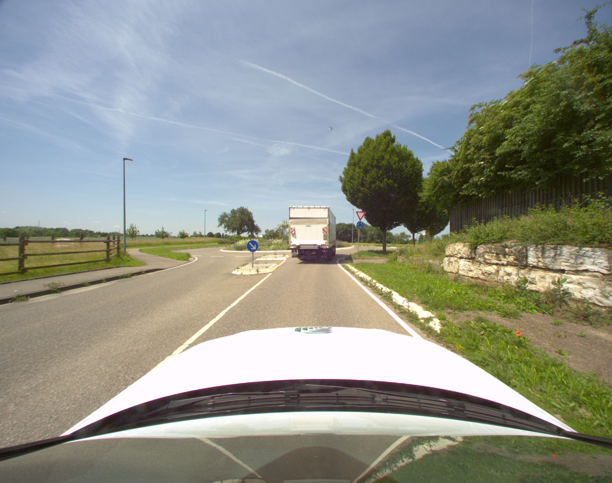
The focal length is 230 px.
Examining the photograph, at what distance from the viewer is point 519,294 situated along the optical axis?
195 inches

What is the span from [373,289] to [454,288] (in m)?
2.05

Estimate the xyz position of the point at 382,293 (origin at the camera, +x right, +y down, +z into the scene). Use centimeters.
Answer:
(197, 143, 620)

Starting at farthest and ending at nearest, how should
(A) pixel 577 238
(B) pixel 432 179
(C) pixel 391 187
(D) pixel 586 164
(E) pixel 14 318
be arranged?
1. (C) pixel 391 187
2. (B) pixel 432 179
3. (D) pixel 586 164
4. (E) pixel 14 318
5. (A) pixel 577 238

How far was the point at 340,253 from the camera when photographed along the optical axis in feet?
80.6

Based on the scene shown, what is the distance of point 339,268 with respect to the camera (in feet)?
39.6

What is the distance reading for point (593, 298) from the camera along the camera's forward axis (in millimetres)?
3929

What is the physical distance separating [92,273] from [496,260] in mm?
14603

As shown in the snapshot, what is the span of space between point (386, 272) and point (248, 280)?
17.6 ft

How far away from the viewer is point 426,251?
10.3m

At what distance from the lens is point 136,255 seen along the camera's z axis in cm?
2024

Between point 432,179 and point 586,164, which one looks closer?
point 586,164

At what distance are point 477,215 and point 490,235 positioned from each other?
3675 mm

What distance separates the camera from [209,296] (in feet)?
20.8

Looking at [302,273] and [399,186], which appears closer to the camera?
[302,273]

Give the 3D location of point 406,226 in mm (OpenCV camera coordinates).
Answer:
(11438, -1575, 27167)

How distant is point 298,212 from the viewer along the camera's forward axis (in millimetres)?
14286

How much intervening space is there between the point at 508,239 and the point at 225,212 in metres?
79.7

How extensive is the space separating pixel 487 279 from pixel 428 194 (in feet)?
20.8

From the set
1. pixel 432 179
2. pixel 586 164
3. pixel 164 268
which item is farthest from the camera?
pixel 164 268

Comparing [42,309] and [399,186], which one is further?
[399,186]

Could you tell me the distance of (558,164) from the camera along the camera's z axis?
5.97 meters

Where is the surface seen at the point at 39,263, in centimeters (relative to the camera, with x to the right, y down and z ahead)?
(-1216, 103, 1029)
